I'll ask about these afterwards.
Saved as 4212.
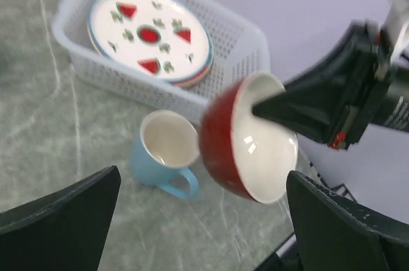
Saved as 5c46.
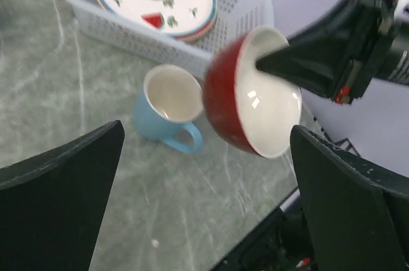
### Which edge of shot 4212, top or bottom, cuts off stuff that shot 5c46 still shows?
Bottom.

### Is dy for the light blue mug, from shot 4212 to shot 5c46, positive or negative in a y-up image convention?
Positive.

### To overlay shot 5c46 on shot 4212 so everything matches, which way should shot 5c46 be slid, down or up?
Down.

